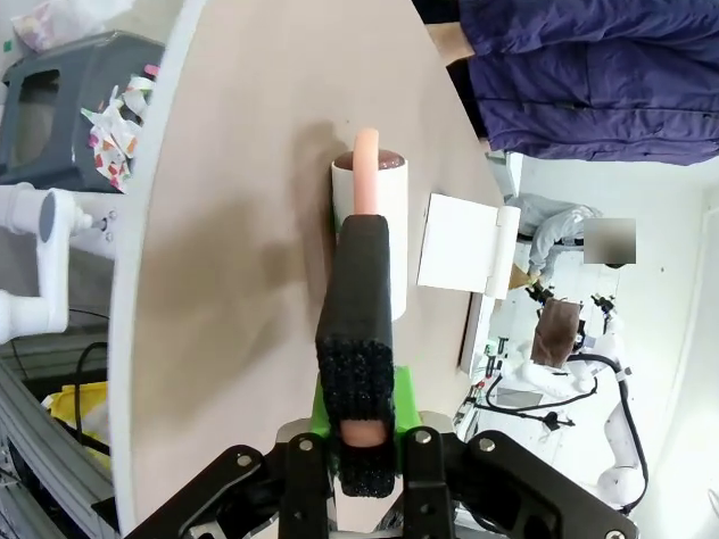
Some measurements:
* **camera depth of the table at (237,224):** 173 mm
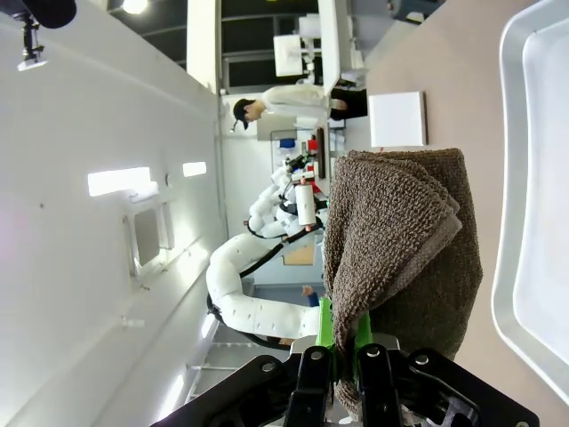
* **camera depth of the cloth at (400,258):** 108 mm
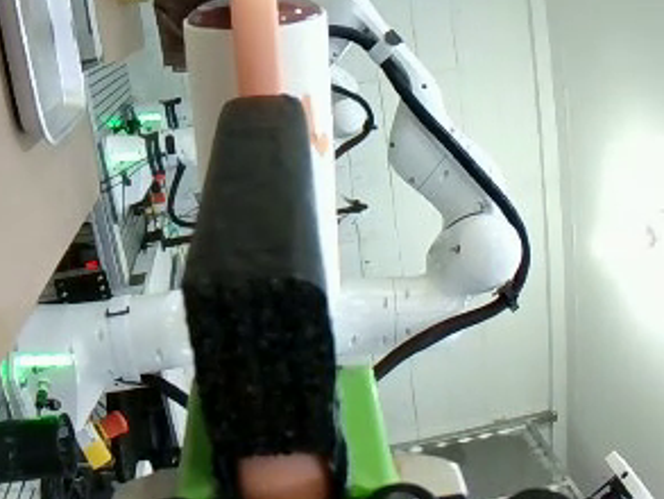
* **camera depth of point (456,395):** 4777 mm
